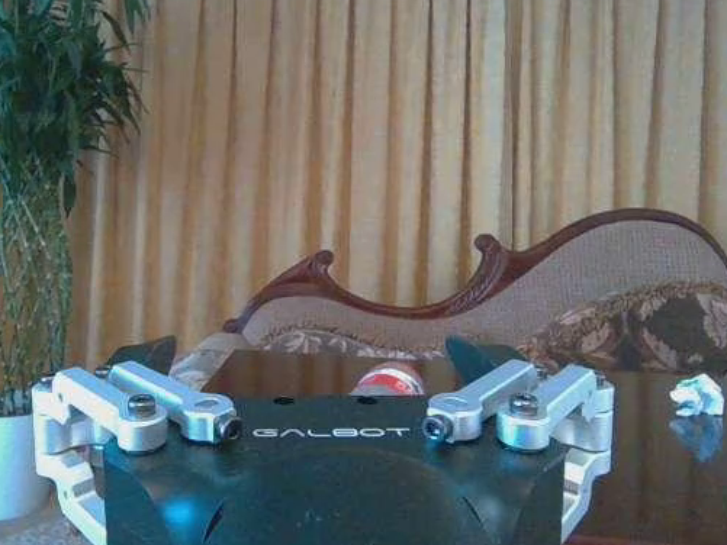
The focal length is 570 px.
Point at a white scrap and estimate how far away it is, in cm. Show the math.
Position in the image: (695, 396)
Edges: (695, 376), (697, 415)
Size in the image = √((697 - 695)² + (415 - 376)²) = 39 px
Actual size ≈ 4.2 cm
Distance from the camera = focal length · actual size / size in the image = 570 · 4.2 / 39 = 61.4 cm
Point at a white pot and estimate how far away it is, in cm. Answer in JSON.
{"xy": [6, 466], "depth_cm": 182.6}
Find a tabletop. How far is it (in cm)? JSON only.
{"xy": [659, 463], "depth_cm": 49.3}
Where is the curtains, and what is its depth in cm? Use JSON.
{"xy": [399, 106], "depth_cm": 249.8}
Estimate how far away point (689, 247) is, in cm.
185.5
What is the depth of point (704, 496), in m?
0.439
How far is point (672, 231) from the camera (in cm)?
187.6
